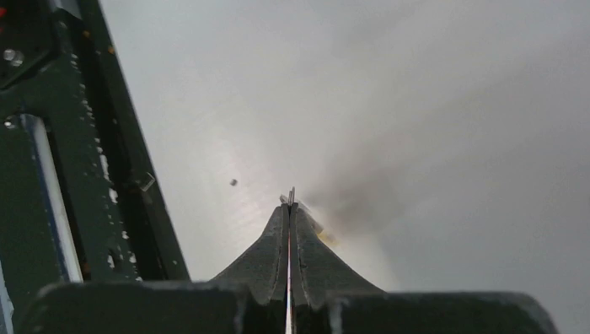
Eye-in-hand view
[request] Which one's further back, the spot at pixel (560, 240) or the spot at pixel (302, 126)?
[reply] The spot at pixel (302, 126)
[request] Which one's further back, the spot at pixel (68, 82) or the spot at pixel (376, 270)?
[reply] The spot at pixel (68, 82)
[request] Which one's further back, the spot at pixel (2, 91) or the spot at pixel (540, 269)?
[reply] The spot at pixel (2, 91)
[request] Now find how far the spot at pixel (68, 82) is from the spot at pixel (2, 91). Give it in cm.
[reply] 7.3 centimeters
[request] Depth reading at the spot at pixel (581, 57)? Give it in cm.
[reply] 18.3 centimeters
